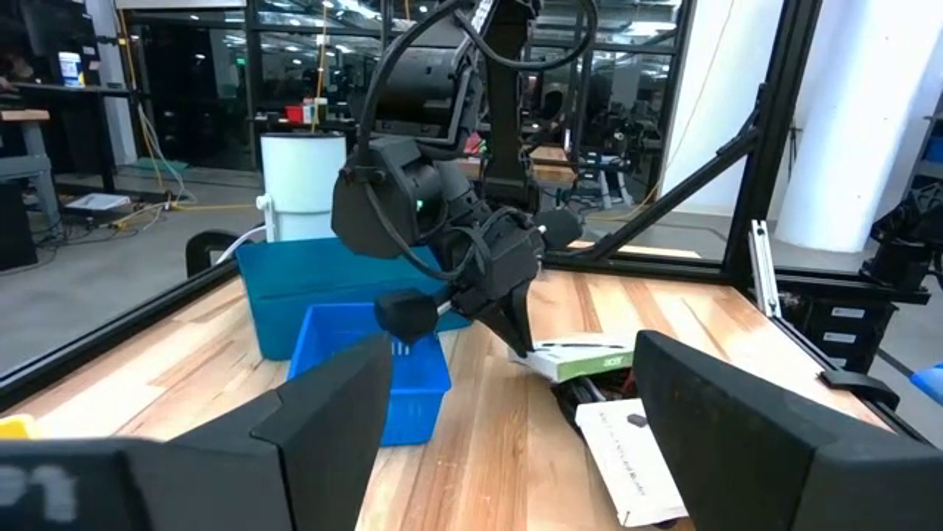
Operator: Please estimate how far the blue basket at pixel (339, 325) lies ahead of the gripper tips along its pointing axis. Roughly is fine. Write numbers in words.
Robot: Thirty-one centimetres
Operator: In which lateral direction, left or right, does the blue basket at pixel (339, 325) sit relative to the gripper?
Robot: Left
